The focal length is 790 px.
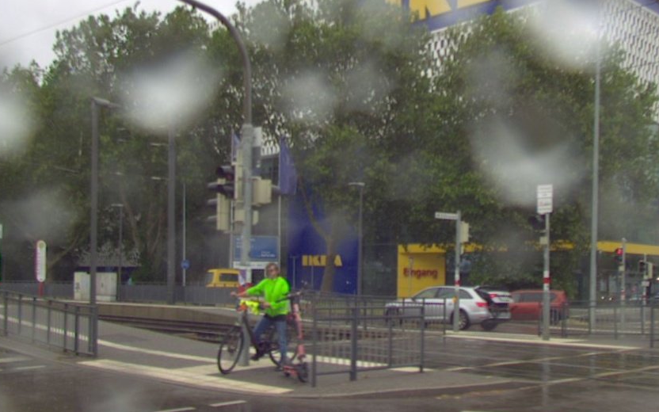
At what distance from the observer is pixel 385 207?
49181 mm

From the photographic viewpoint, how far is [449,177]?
139ft

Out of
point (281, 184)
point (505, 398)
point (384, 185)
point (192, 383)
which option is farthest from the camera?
point (281, 184)

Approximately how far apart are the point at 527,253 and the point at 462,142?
7851 mm

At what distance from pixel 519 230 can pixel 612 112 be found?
800 centimetres

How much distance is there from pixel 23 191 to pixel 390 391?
63964 millimetres

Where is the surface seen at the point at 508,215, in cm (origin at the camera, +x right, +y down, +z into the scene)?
(891, 48, 3979)

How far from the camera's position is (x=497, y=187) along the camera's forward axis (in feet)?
127

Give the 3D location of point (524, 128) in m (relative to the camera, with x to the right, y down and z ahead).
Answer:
(9.79, -3.73, 40.41)

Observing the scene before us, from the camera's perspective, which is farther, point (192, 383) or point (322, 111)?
point (322, 111)

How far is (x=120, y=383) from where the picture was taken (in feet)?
36.3

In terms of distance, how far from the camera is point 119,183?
191ft

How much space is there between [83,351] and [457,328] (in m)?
12.2

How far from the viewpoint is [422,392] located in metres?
9.39

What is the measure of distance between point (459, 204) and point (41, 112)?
31.0m

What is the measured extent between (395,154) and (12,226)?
38.4 metres

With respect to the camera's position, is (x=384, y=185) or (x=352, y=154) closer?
(x=384, y=185)

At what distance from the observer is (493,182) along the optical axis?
39334mm

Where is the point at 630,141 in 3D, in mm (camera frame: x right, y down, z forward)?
(15925, -3299, 42804)

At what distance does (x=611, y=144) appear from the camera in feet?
132

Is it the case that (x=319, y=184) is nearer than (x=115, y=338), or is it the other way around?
(x=115, y=338)

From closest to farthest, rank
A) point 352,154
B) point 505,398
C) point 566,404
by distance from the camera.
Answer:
1. point 566,404
2. point 505,398
3. point 352,154

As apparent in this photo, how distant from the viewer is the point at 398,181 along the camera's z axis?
155 feet
